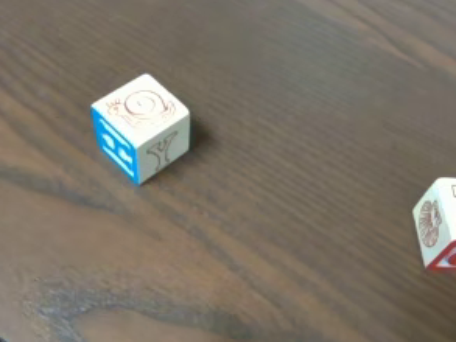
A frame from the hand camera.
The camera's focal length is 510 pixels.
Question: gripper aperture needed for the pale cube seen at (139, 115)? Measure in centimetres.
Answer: approx. 4.1 cm

